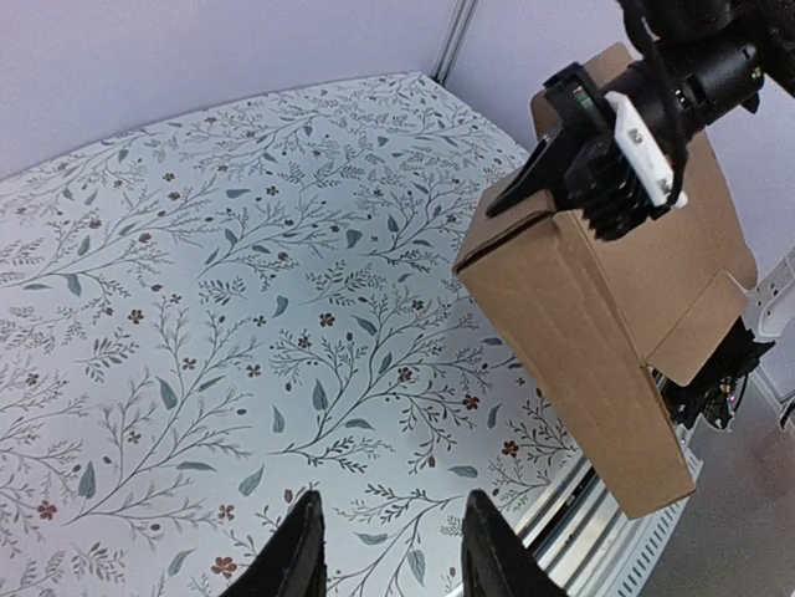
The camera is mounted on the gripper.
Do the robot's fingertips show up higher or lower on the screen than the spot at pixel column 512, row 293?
Lower.
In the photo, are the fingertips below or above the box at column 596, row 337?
Below.
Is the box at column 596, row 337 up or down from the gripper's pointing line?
Down.
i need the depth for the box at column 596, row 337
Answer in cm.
22 cm.
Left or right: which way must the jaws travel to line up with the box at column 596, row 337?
Right.
